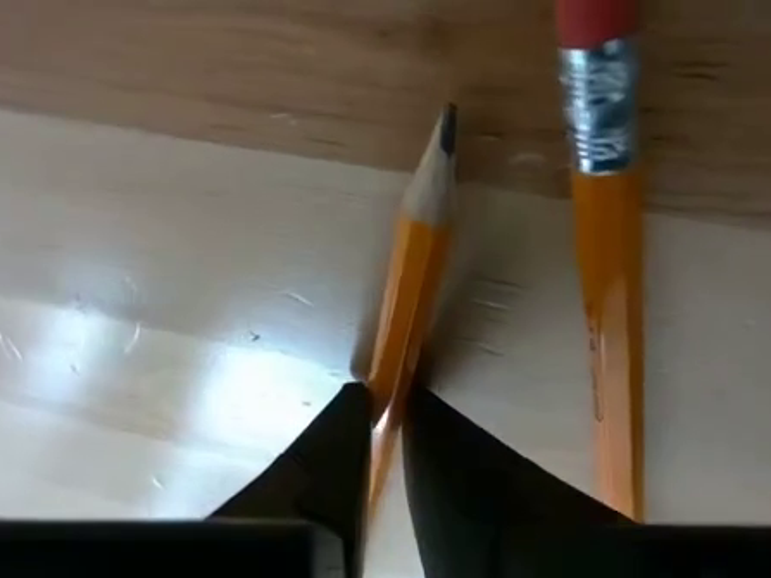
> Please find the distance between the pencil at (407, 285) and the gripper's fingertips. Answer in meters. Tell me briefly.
Close to 0.032 m.
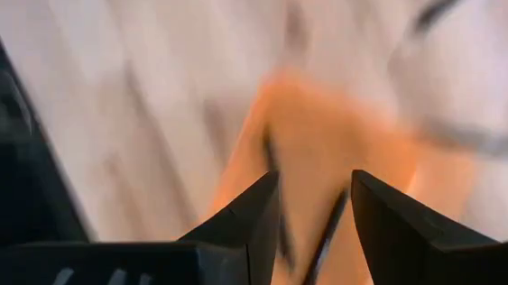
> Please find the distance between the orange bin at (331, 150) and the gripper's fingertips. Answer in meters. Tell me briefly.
Close to 0.189 m.
